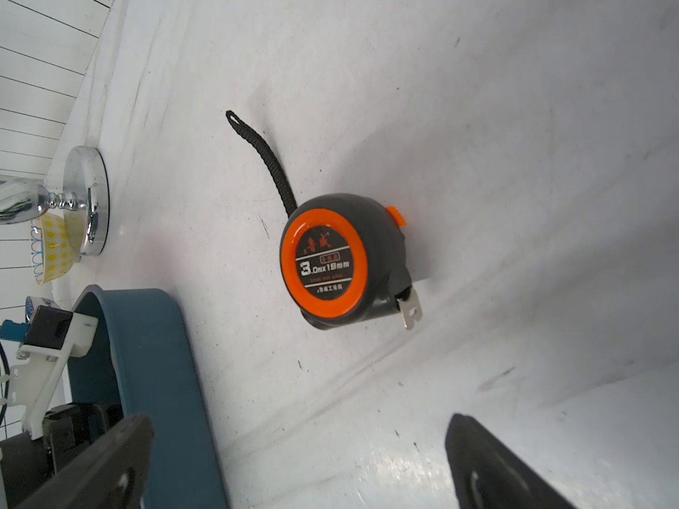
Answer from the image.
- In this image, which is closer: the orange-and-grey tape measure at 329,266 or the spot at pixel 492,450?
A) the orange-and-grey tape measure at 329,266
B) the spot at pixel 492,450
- B) the spot at pixel 492,450
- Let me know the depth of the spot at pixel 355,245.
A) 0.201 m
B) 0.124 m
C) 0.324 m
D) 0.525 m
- B) 0.124 m
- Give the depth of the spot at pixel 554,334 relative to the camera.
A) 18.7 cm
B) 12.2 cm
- B) 12.2 cm
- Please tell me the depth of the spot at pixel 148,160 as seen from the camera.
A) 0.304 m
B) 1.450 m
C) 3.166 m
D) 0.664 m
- A) 0.304 m
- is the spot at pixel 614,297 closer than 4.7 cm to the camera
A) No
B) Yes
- A) No
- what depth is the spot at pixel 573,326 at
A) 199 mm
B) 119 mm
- B) 119 mm
